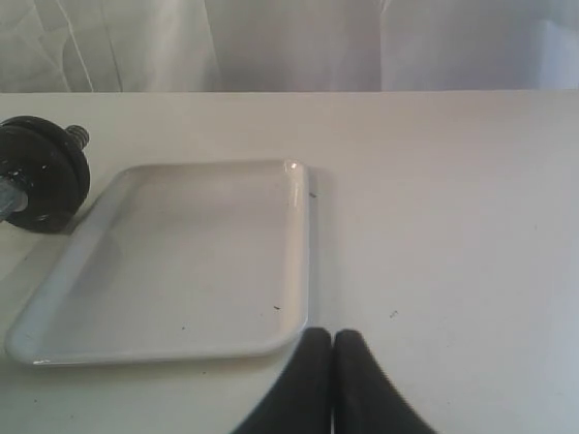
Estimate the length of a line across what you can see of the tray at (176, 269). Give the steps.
True size ≈ 20.9 cm
Edge pixels: (55, 268), (310, 257)
Apparent size = √((310 − 55)² + (268 − 257)²) = 255 px
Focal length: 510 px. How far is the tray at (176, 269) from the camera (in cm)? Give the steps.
Distance = focal length × true size / apparent size = 510 × 20.9 / 255 = 41.8 cm
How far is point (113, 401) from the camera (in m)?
0.316
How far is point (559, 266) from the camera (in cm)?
41.0
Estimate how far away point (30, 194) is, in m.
0.435
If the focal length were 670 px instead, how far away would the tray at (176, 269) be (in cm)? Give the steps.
Distance = focal length × true size / apparent size = 670 × 20.9 / 255 = 54.9 cm
